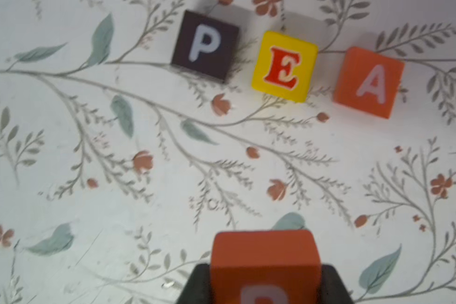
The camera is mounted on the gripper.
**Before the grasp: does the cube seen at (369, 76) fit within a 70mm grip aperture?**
yep

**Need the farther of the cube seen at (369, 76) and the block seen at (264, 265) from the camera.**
cube

